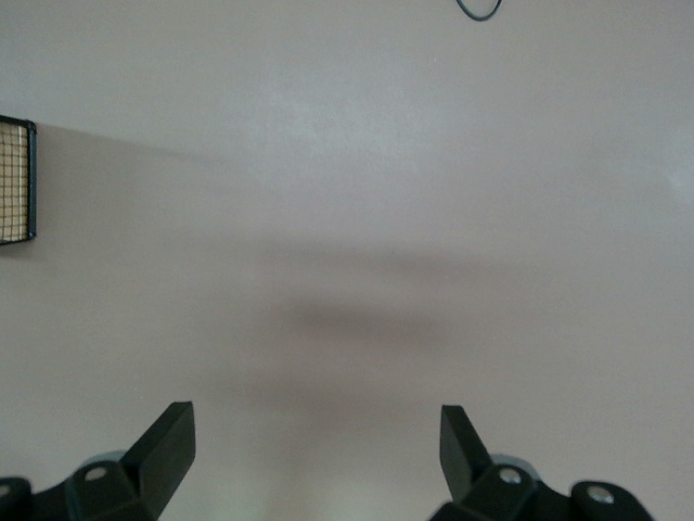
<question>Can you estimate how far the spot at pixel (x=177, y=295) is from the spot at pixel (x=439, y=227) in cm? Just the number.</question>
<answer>37.5</answer>
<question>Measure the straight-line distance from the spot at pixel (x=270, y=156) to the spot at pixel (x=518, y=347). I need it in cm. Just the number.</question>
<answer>43.4</answer>
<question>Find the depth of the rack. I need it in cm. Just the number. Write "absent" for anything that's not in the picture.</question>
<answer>53.4</answer>
